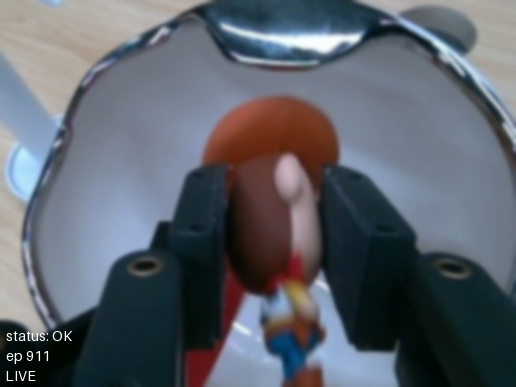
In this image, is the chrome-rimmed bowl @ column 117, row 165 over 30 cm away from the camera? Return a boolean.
False
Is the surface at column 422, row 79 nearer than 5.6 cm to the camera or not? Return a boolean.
False
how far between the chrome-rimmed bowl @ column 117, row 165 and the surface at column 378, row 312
Roughly 10.5 cm.
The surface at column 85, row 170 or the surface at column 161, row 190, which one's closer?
The surface at column 85, row 170.
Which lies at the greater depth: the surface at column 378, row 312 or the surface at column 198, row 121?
The surface at column 198, row 121.
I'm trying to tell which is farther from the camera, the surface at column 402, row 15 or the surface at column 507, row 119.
The surface at column 402, row 15.
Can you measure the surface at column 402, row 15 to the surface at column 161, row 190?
Roughly 19.6 cm.
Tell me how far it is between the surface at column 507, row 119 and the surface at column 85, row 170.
Roughly 11.8 cm.
